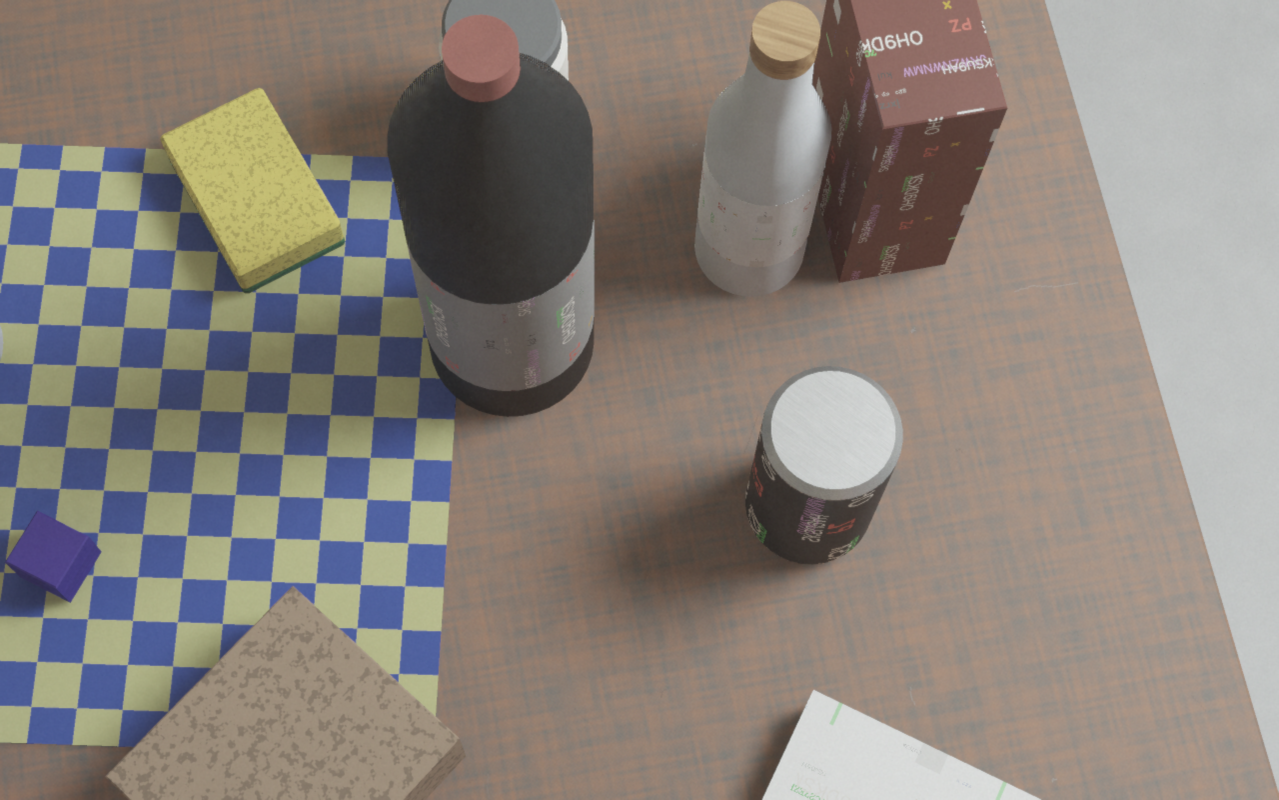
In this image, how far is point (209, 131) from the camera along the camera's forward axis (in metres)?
1.100

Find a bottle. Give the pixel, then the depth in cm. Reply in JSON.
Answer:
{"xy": [763, 159], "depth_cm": 96.3}

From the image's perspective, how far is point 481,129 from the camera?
823 millimetres

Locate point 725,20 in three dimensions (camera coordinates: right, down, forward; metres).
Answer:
(0.049, -0.215, 1.162)

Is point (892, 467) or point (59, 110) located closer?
point (892, 467)

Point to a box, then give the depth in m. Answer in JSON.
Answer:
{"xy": [902, 128], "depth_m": 0.941}

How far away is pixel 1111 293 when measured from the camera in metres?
1.110

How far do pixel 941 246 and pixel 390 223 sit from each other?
0.977 feet

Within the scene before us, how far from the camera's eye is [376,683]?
97.8cm

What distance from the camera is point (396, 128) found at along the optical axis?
34.04 inches

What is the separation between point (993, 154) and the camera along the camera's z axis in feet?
3.729

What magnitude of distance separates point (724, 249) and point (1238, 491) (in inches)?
31.69

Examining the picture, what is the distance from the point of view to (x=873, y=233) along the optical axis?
1.052 metres

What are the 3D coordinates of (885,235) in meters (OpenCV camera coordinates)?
(0.127, -0.085, 1.058)

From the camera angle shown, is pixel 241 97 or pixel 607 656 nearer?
pixel 607 656

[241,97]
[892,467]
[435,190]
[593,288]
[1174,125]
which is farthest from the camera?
[1174,125]

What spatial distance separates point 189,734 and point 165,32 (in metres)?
0.412

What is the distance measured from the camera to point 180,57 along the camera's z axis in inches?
45.17

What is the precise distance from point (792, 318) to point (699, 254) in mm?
61
